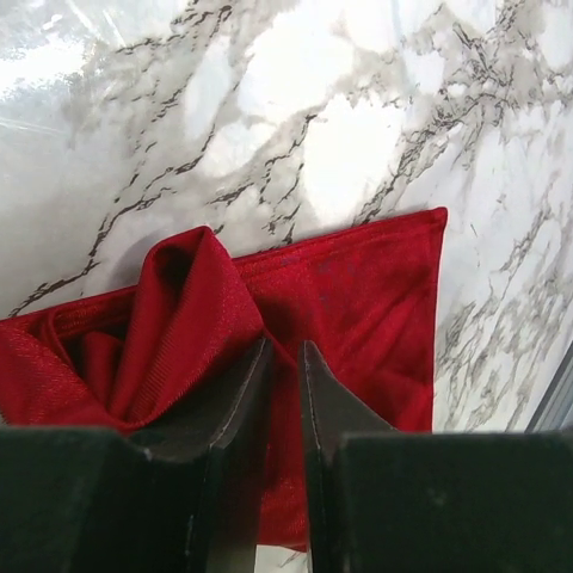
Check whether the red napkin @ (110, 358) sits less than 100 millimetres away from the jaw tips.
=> Yes
